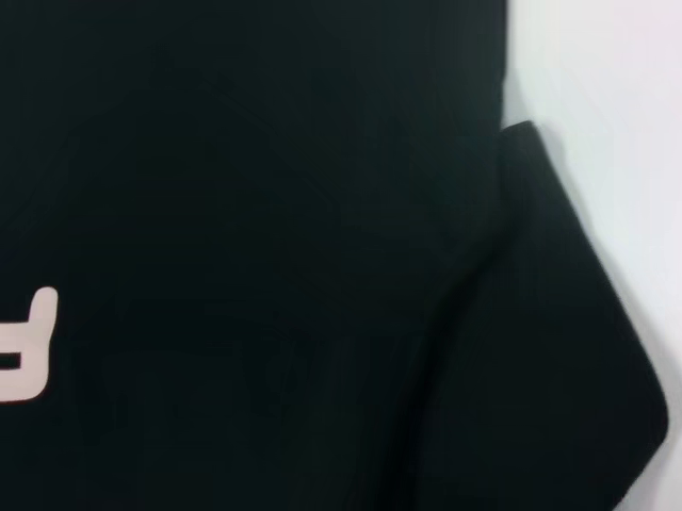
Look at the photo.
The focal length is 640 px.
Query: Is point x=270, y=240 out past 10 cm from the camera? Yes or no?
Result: yes
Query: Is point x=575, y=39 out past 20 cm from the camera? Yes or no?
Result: yes
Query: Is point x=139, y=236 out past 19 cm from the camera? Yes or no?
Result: yes
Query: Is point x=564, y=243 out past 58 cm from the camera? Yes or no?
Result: no
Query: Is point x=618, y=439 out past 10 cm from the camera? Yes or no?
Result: yes
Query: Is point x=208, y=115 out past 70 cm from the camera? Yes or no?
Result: no
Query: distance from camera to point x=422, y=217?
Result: 25.3 cm
